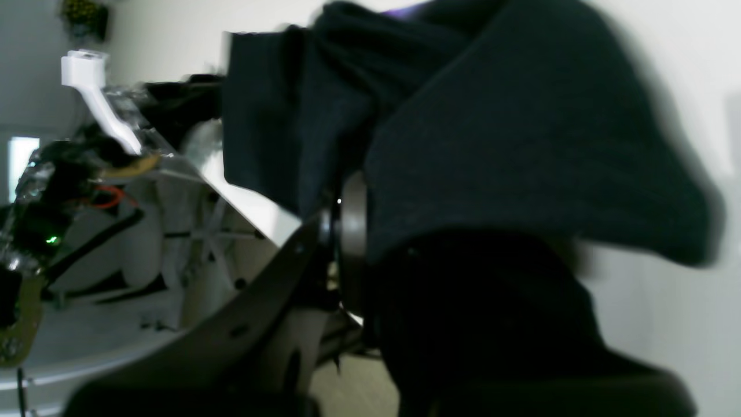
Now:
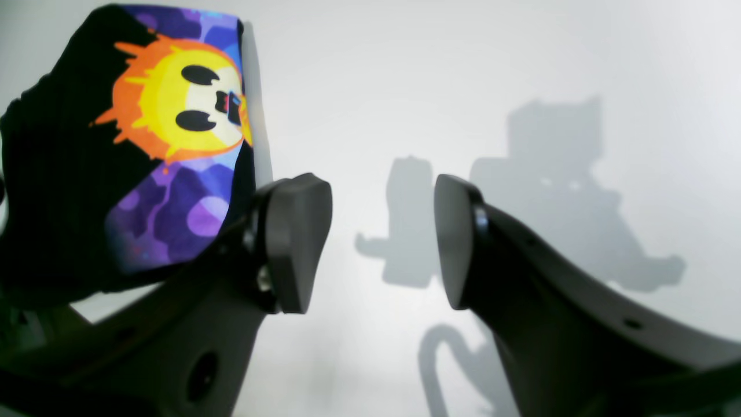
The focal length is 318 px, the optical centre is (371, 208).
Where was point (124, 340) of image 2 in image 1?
on the gripper
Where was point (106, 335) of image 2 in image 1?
on the gripper
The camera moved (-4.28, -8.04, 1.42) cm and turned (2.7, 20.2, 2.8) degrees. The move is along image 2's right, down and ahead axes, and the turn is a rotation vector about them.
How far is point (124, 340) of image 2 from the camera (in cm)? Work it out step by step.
Same point in image 1: it moves with the camera, so can't triangulate
Depth: about 5.1 cm
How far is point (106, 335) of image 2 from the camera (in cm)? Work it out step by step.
Same point in image 1: it moves with the camera, so can't triangulate
Depth: about 5.3 cm
